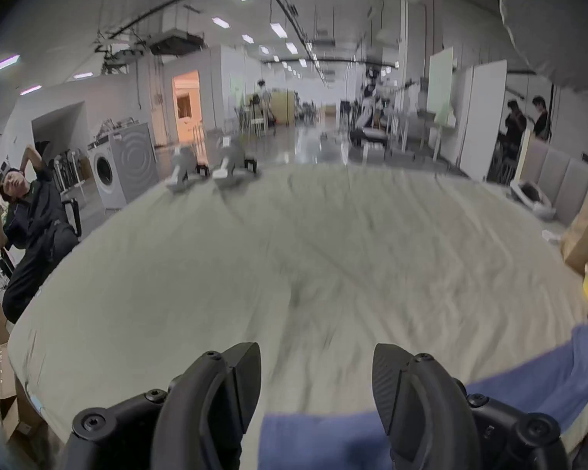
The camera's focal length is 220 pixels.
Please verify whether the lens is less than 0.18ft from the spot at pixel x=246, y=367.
no
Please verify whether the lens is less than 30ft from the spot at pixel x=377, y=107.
yes
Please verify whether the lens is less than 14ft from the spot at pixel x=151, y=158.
yes
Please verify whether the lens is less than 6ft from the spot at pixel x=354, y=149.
no
